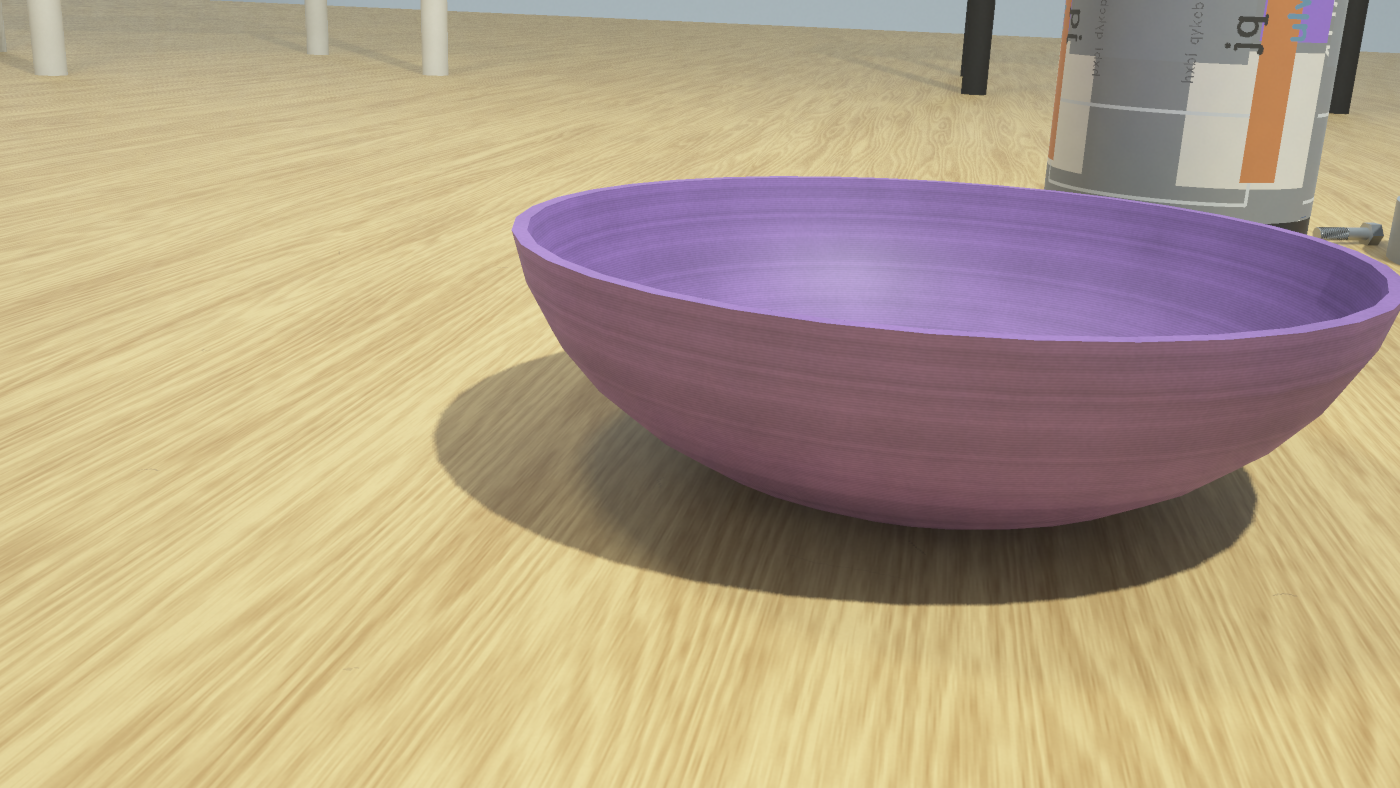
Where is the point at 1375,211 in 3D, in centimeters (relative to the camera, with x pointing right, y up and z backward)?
(35.3, 9.5, -68.4)

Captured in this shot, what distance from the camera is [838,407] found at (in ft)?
0.651

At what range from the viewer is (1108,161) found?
0.367 meters

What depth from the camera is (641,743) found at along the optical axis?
0.172m

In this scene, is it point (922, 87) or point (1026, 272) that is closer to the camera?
point (1026, 272)

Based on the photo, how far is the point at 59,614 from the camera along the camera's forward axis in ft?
0.657

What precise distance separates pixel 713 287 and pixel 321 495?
0.387 ft

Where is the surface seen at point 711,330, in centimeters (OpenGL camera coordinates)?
(0.2, 1.0, -20.1)

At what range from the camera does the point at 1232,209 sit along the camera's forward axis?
35.8 centimetres

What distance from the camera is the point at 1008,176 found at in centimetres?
76.5

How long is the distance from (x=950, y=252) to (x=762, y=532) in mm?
132

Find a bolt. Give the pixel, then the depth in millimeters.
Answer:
[1361, 234], 576 millimeters

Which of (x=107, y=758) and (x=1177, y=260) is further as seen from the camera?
(x=1177, y=260)

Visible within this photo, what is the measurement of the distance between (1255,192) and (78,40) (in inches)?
72.02

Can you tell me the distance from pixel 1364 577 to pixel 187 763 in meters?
0.195

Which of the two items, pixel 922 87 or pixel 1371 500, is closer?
pixel 1371 500

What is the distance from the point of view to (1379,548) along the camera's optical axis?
0.807 feet

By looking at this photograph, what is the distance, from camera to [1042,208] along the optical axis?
338 millimetres
